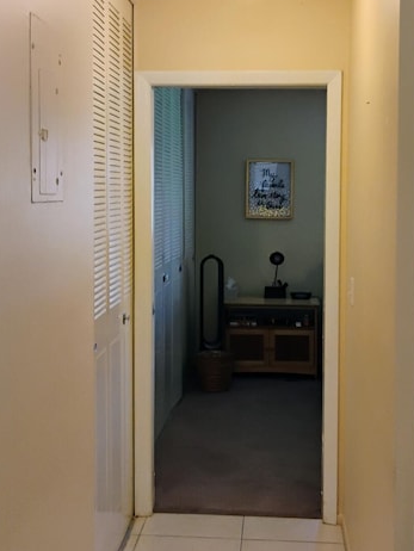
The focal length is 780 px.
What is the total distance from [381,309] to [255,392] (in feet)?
11.5

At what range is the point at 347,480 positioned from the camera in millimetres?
3512

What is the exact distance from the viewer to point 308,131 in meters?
6.42

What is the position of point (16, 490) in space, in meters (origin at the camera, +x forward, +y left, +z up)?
(1.81, 0.44, -0.49)

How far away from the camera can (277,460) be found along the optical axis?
441 cm

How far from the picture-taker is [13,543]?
5.89 feet

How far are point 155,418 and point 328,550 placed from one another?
1.51 m

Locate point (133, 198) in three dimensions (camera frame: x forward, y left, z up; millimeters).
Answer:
(3638, 347, 362)

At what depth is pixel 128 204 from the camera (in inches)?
141

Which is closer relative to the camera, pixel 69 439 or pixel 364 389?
pixel 69 439

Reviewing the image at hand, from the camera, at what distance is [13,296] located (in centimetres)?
176

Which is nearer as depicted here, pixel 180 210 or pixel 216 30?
pixel 216 30

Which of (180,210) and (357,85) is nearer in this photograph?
(357,85)

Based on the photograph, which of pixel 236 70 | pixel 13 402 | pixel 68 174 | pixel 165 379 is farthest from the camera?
pixel 165 379

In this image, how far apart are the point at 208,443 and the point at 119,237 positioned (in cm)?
179

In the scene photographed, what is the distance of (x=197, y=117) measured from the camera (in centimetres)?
644

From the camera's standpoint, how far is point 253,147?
21.3 ft

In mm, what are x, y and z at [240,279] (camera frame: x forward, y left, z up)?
(6579, -283, -33)

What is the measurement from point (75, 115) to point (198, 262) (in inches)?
170

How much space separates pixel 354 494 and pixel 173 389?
2.31m

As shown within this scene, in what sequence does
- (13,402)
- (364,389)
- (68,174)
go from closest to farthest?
1. (13,402)
2. (68,174)
3. (364,389)

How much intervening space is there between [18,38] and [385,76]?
1.08 metres

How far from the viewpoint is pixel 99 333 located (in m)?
2.97
